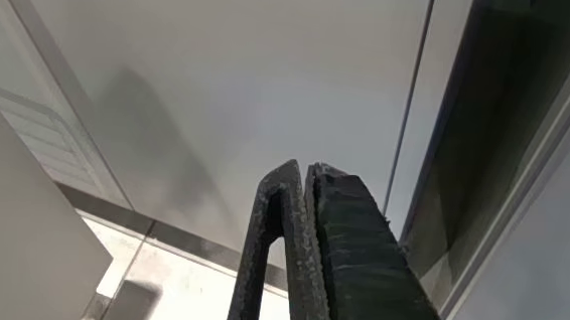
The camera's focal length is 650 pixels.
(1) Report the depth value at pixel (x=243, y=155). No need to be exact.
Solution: 57 cm.
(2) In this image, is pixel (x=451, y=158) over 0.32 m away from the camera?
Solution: yes
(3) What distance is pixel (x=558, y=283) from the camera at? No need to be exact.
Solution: About 32 cm from the camera.
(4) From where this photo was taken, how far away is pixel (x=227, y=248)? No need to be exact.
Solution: Maybe 84 cm.
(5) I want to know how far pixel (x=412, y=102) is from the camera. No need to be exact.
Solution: 41 cm.
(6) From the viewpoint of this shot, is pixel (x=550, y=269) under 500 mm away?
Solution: yes
